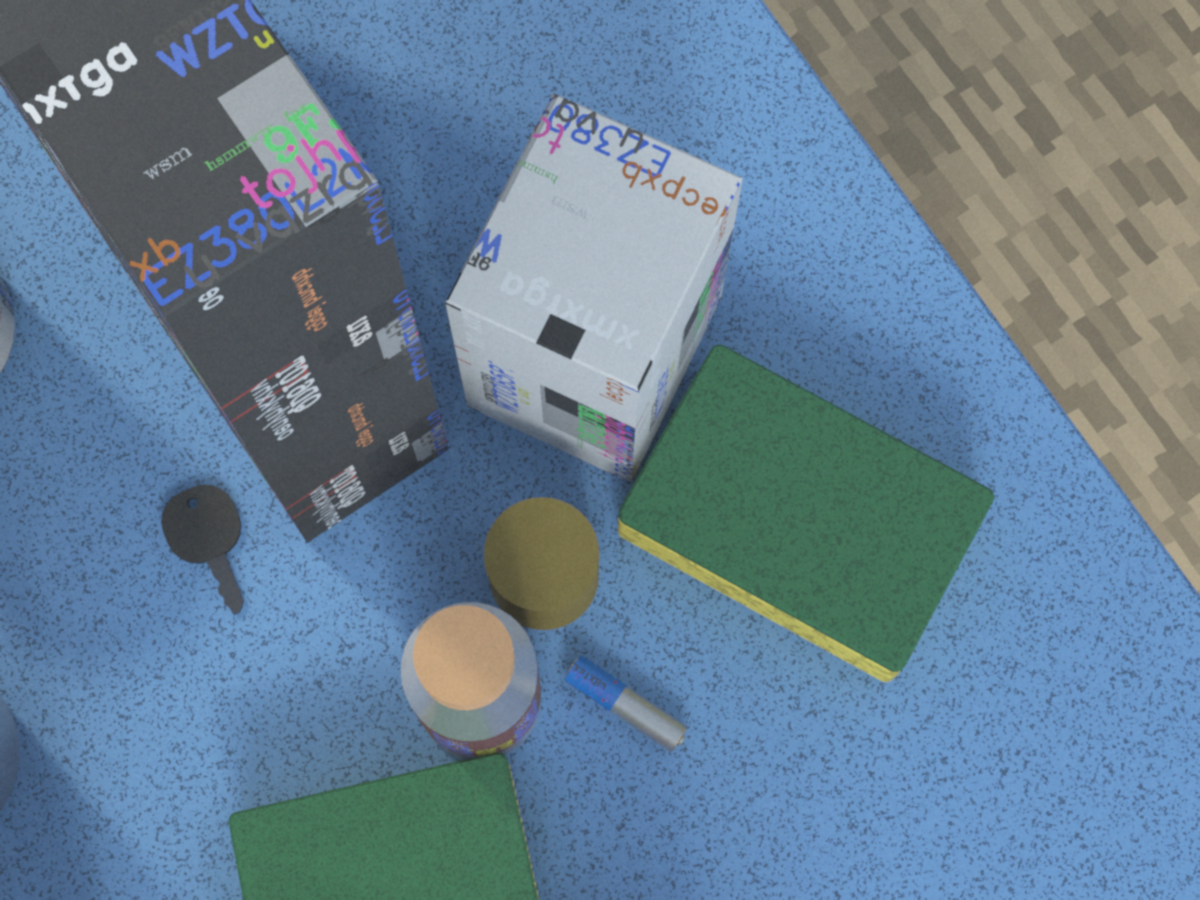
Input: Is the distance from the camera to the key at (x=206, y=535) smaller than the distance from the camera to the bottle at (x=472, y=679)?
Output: no
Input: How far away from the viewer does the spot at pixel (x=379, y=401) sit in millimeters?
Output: around 707 millimeters
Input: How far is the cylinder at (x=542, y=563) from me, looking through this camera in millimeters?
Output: around 763 millimeters
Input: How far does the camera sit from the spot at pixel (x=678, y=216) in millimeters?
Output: around 699 millimeters
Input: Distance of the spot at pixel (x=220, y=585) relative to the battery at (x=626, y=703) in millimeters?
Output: around 146 millimeters
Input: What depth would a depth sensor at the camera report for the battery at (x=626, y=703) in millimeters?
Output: around 783 millimeters
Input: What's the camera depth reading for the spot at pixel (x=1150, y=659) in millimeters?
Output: around 798 millimeters
